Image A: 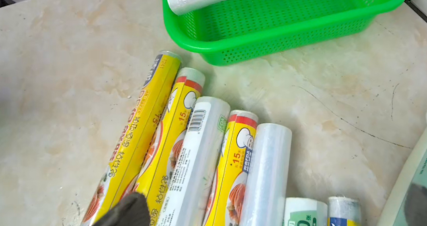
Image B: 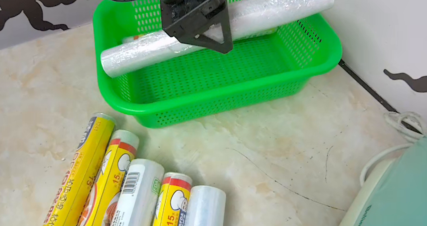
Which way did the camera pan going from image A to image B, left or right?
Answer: Right.
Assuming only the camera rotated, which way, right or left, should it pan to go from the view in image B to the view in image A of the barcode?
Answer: Left.
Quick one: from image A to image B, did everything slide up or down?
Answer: Down.
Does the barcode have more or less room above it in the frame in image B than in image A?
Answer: More.
